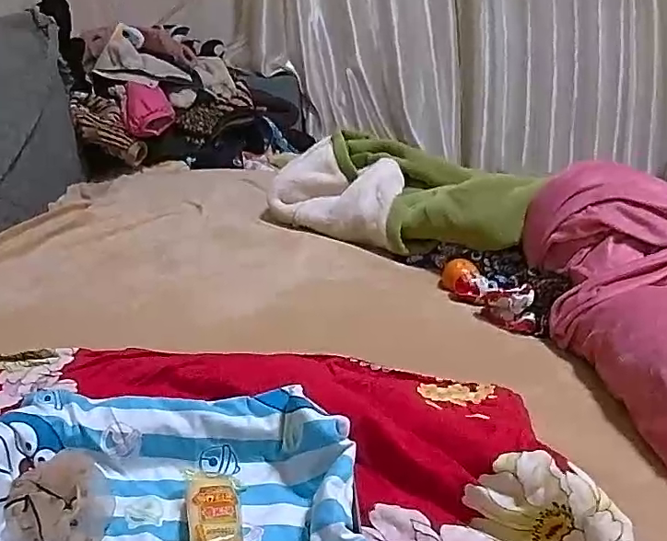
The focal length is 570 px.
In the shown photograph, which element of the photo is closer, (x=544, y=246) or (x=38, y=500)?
(x=38, y=500)

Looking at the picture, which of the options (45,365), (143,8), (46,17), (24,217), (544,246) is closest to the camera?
(45,365)

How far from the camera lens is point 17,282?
829 mm

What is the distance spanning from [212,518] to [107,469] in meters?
0.128

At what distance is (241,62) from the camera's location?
2.492m

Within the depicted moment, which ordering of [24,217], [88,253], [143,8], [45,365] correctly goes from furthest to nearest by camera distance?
[143,8]
[24,217]
[88,253]
[45,365]

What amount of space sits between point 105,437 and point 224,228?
717mm

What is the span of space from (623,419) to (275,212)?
2.559 feet

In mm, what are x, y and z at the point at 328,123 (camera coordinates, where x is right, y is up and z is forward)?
(4, 672, 2537)

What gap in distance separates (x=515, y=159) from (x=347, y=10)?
1.007 meters

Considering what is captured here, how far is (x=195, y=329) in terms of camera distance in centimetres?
70.2

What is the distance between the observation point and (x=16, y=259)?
0.938 m

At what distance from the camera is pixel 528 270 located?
2.680ft

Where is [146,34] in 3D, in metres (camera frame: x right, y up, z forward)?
(-0.626, 0.936, 1.956)

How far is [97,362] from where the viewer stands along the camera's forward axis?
0.579 metres

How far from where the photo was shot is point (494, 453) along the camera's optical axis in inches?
17.06

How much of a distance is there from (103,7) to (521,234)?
7.569ft

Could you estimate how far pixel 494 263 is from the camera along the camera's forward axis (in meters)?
0.917

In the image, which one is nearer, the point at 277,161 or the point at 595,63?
the point at 277,161

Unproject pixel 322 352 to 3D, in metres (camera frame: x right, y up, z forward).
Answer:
(-0.013, -0.098, 0.671)

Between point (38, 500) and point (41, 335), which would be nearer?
point (38, 500)

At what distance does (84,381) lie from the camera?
55.9 centimetres

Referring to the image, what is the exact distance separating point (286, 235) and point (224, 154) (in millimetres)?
878
